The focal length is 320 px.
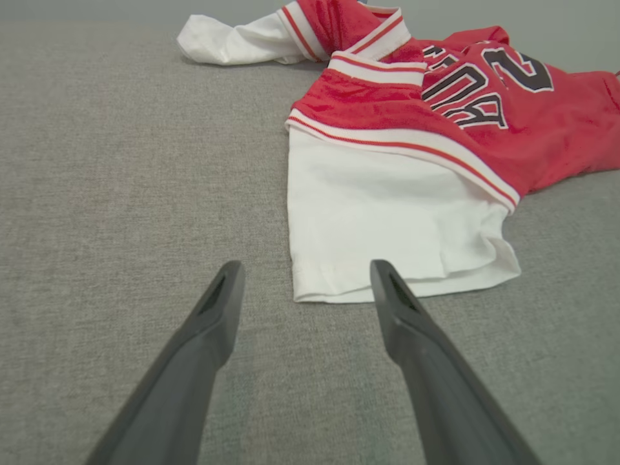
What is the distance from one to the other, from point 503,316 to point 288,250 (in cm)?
11.7

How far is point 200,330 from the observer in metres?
0.078

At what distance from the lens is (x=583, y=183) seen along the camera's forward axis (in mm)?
240

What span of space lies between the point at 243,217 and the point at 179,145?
0.067 metres

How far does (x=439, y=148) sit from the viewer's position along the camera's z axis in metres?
0.191

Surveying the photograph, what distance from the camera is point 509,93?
0.245 metres

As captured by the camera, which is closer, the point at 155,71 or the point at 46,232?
the point at 46,232

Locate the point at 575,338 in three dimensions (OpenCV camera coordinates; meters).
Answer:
(0.144, 0.057, 0.167)

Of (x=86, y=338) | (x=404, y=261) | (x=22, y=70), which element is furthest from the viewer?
(x=22, y=70)

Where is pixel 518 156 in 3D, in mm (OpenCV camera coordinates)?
(139, -50, 207)

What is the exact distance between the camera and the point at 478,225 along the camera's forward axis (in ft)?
0.595

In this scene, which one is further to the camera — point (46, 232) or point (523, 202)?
point (523, 202)

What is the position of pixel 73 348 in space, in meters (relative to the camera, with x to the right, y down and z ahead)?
(-0.092, 0.045, 0.123)

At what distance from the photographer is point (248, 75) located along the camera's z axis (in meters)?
0.259

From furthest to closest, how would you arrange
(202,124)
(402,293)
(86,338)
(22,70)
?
(22,70) > (202,124) > (86,338) > (402,293)

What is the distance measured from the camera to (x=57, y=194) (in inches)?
6.21

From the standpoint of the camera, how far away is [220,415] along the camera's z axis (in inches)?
4.80

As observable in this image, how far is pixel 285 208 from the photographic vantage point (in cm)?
17.6

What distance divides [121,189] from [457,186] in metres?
0.188

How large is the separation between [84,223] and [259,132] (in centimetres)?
11.3

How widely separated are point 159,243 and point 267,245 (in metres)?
0.050

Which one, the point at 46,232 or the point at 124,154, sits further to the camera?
the point at 124,154

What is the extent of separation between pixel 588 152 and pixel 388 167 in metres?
0.185
